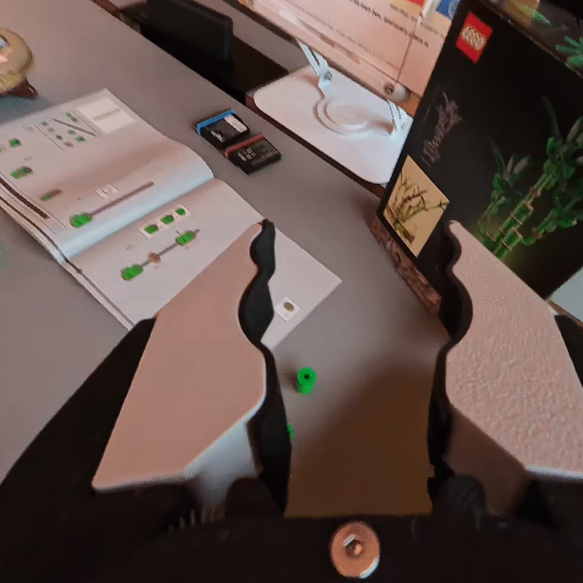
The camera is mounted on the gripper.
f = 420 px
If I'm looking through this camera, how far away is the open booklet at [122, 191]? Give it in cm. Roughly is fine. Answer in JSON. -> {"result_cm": 45}
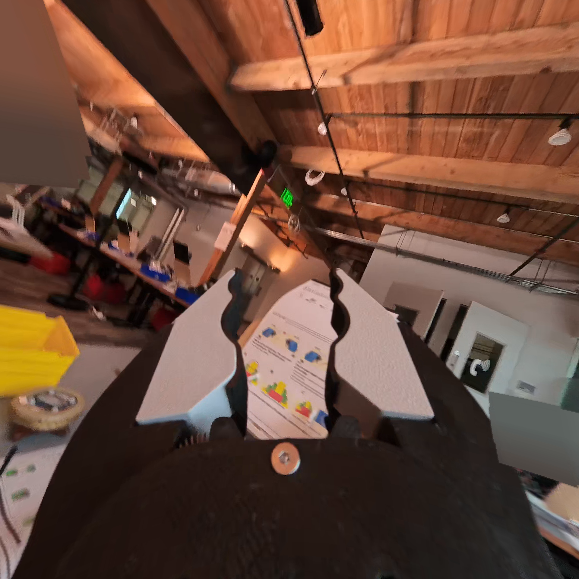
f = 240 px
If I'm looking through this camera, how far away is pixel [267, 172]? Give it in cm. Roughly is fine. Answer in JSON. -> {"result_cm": 403}
